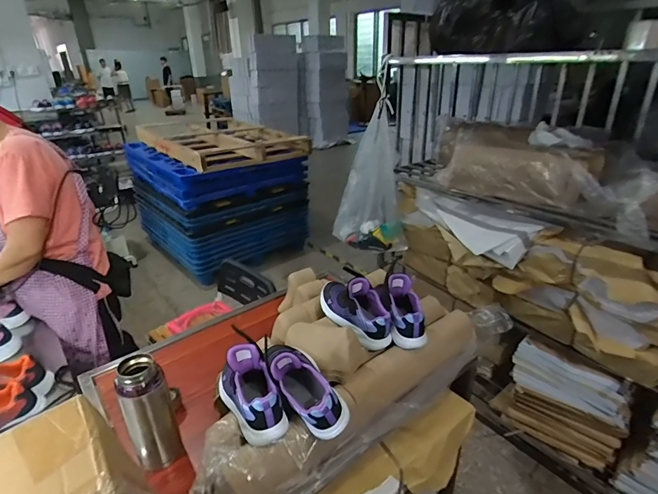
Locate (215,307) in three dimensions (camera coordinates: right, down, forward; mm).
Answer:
(-477, 255, 1642)

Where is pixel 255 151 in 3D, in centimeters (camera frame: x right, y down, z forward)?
(-51.6, -67.1, 273.8)

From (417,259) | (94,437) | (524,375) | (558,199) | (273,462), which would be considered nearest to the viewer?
(94,437)

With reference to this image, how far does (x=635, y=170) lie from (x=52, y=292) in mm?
1827

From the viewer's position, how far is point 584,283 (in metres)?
1.28

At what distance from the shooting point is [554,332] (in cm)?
142.8

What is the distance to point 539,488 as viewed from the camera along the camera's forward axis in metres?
1.44

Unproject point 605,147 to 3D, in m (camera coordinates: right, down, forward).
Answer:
(1.002, -0.359, 1.412)

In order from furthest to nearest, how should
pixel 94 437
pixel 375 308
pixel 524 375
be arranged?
pixel 524 375, pixel 375 308, pixel 94 437

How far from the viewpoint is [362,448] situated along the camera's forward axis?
2.460 feet

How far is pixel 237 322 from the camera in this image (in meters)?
1.15

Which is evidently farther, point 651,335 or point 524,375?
point 524,375

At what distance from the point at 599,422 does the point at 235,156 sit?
2485 mm

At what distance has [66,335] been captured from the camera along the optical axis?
45.07 inches

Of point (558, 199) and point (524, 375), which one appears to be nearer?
point (558, 199)

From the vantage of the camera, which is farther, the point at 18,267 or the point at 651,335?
the point at 651,335

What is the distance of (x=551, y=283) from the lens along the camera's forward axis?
134.9 centimetres

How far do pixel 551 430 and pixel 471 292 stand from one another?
22.54 inches

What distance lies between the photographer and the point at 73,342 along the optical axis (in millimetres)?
1146

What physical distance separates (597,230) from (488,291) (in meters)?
0.45

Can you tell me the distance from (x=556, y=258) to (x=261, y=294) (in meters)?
1.07

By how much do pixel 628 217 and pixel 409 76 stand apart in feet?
3.22

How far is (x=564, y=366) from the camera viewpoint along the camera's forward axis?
139.6 cm
